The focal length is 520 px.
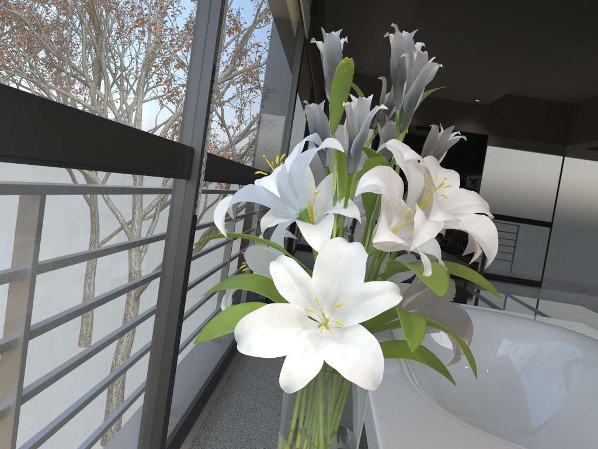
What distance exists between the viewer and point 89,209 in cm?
184

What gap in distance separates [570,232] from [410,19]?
2070 mm

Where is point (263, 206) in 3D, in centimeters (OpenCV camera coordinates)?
(-35, -12, 506)

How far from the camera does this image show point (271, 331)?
679 mm

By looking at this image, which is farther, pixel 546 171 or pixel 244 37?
pixel 244 37

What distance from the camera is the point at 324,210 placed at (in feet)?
2.66

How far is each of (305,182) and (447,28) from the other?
3719 millimetres

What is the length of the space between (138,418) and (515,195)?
3.11m

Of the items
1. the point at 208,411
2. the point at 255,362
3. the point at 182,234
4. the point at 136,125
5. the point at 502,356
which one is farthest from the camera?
the point at 136,125

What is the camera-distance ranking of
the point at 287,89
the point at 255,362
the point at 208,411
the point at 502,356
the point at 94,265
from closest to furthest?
the point at 208,411
the point at 502,356
the point at 255,362
the point at 287,89
the point at 94,265

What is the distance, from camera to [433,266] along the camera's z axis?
0.71 m

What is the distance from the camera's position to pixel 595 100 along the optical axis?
397 centimetres

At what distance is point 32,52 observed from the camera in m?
11.1

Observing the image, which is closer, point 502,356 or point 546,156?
point 502,356

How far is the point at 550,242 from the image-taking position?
13.3 feet

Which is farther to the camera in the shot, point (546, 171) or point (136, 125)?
point (136, 125)

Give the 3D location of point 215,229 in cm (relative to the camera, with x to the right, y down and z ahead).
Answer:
(-122, 15, 759)

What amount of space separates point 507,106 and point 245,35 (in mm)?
6229

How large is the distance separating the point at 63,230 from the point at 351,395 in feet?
4.58

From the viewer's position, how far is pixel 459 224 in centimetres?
75

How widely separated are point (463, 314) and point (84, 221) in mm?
1454

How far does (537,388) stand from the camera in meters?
2.55

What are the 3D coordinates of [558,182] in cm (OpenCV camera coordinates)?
(201, -28, 401)
